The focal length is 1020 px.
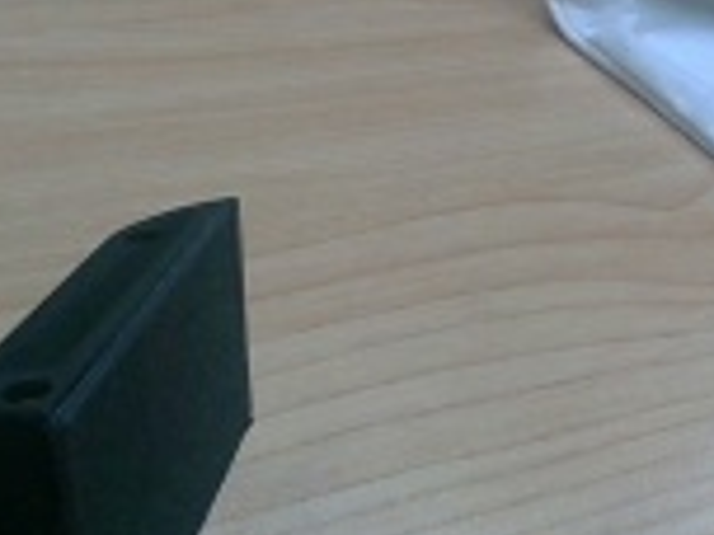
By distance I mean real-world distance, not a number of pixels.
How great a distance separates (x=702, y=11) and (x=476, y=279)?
13.0 centimetres

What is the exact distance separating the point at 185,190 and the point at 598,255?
0.086m

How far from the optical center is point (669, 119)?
0.240 metres

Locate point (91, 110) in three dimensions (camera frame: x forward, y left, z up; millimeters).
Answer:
(240, 59, 36)

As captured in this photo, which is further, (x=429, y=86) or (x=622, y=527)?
(x=429, y=86)

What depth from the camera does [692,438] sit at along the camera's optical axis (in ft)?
0.541

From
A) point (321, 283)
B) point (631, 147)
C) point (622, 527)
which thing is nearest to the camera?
point (622, 527)

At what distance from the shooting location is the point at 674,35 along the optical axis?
10.35 inches

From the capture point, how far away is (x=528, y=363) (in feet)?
0.587

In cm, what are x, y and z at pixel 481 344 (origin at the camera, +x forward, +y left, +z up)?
(18.2, -2.3, -1.4)

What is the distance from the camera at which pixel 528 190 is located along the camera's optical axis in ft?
0.714

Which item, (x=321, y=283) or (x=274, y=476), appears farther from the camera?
(x=321, y=283)

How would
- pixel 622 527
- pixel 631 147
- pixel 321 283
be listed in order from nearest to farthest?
pixel 622 527 → pixel 321 283 → pixel 631 147

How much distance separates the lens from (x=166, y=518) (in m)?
0.087

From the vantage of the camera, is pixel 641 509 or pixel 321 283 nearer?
pixel 641 509

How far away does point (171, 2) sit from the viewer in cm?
28.3

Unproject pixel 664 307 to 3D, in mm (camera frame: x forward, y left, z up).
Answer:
(189, -59, -8)

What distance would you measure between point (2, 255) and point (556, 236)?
106 mm

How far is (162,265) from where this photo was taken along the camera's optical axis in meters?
0.089

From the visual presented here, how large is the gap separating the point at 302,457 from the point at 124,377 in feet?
0.294

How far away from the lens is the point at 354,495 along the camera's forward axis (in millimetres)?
159

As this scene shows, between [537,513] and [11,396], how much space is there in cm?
10.1

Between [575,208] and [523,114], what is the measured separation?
3.8 cm
